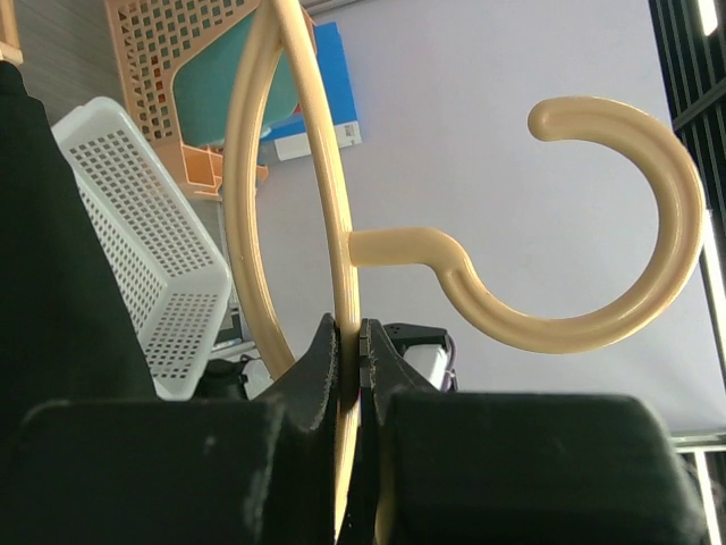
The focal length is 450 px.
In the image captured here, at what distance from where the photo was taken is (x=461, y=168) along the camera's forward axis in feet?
3.10

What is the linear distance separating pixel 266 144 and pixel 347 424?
3.119 feet

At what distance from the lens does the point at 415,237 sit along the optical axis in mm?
126

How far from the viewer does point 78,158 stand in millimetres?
593

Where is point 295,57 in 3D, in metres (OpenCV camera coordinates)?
(-0.017, -0.055, 0.111)

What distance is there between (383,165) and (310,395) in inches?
36.82

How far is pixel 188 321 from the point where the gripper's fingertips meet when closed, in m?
0.62

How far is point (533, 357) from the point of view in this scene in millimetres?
920

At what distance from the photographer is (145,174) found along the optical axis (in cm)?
62.3

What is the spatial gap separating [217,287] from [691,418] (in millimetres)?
929

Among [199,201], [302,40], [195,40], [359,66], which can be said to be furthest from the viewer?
[359,66]

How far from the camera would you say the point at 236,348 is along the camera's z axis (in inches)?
37.00

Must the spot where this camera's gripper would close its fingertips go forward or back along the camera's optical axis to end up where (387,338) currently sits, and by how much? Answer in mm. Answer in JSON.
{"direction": "back", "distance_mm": 27}

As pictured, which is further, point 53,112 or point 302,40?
point 53,112

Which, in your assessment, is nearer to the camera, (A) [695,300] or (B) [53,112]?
(B) [53,112]

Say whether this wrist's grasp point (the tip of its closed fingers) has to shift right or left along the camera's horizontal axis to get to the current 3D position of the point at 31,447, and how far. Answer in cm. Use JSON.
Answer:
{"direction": "left", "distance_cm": 2.1}

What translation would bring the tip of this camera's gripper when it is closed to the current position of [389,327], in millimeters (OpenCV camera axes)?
(44, 65, 557)

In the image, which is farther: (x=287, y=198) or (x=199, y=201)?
(x=287, y=198)

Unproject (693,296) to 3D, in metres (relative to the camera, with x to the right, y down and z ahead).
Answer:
(0.641, 0.043, 0.857)

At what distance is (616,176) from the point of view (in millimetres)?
880

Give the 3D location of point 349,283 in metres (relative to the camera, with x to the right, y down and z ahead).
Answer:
(-0.004, 0.002, 0.126)

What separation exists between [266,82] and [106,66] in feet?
2.46

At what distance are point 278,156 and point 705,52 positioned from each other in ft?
9.21

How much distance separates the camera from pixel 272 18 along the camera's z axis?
11.2 centimetres

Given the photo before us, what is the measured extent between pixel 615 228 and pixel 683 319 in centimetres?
21.8

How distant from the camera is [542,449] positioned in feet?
0.11

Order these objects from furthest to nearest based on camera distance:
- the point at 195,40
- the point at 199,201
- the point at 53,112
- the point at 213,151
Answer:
the point at 199,201 → the point at 213,151 → the point at 195,40 → the point at 53,112
